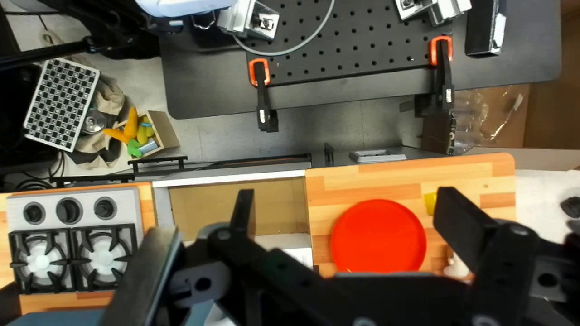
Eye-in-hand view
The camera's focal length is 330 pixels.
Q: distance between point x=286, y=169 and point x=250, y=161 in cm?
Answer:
51.1cm
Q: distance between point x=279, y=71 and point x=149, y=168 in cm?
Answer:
86.4cm
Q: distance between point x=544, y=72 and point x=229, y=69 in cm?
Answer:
49.2cm
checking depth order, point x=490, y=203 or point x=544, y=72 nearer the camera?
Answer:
Point x=544, y=72
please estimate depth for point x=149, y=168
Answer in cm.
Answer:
121.1cm
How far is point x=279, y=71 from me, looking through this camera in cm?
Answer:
52.4cm
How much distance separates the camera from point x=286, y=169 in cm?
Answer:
76.3cm
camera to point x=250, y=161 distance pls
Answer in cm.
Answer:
125.3cm
